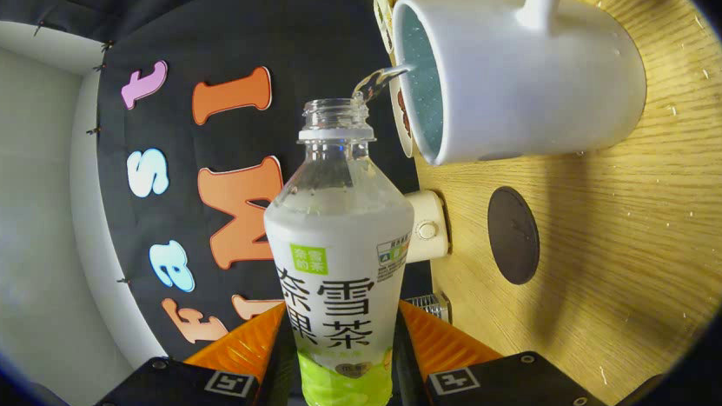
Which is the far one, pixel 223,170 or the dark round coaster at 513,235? Pixel 223,170
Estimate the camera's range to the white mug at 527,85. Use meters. About 0.072 metres
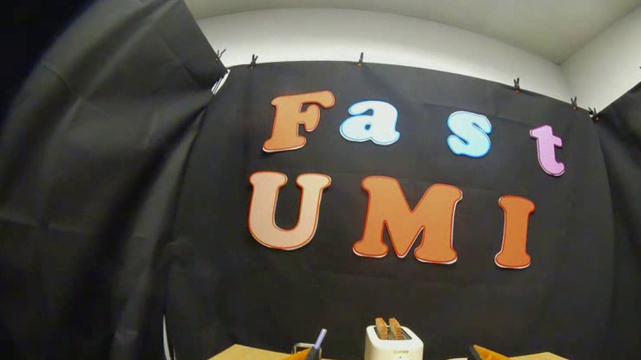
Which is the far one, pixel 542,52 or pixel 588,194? Pixel 542,52
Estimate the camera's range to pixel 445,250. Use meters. About 0.775 metres
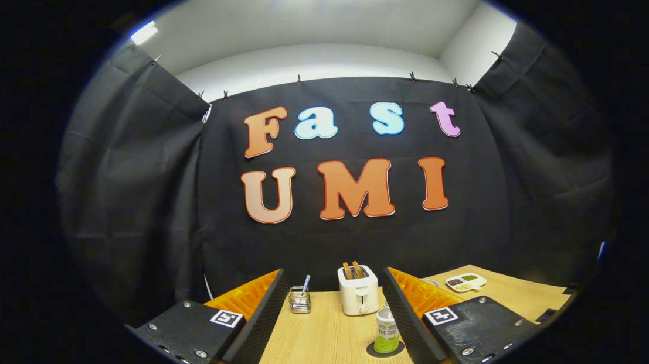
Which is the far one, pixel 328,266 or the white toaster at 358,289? Pixel 328,266
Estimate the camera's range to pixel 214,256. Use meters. About 0.767 metres
